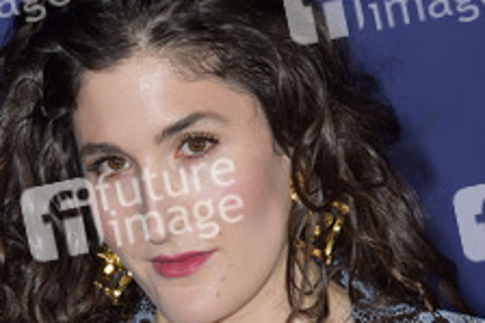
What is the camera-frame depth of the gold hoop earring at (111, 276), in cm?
266.0
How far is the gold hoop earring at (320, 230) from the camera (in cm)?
272.0
